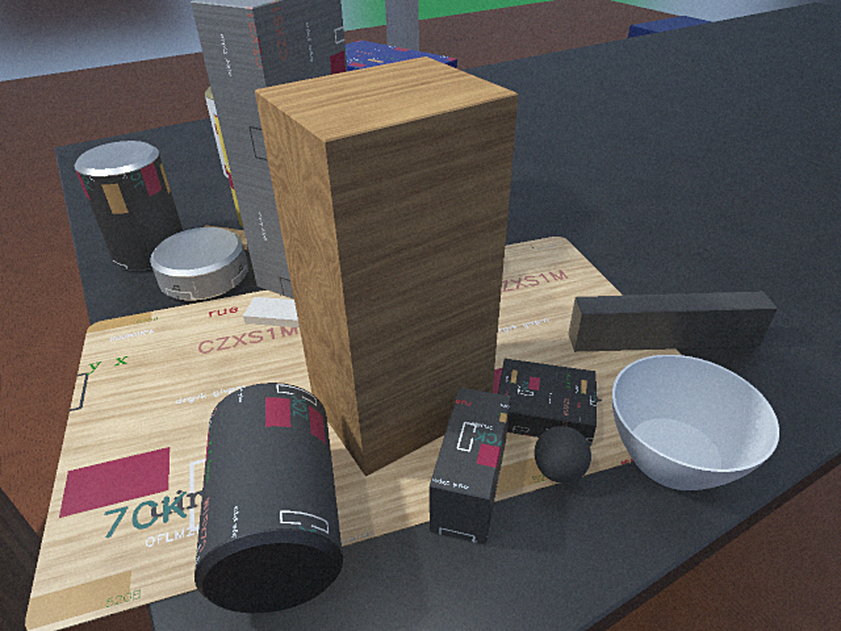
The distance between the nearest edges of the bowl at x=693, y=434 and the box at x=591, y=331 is 5.7 cm.
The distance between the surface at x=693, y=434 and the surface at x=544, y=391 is 10.7 cm.
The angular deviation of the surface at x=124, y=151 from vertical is 90°.
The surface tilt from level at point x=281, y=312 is 2°.
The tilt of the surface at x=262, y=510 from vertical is 87°.
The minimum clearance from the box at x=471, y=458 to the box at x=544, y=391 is 0.9 cm.
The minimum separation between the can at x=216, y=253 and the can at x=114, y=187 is 0.6 cm.
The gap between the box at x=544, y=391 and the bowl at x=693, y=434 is 1.2 cm.
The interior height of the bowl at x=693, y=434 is 4.4 cm.
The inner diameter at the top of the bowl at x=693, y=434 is 9.5 cm.
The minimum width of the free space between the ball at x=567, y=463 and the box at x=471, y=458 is 2.0 cm.
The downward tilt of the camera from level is 38°.
